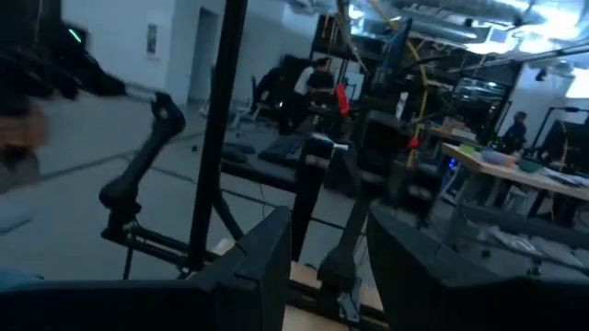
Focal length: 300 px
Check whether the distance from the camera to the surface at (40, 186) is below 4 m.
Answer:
yes
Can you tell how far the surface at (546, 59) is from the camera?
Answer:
4.18 m
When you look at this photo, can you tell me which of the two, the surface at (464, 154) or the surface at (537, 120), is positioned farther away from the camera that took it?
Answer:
the surface at (537, 120)
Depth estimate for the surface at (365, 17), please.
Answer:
4.31 m
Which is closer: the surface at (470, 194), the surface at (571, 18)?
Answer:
the surface at (470, 194)
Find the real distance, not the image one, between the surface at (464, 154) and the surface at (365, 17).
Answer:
2.82 m
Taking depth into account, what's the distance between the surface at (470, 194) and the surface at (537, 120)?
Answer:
2.73 m
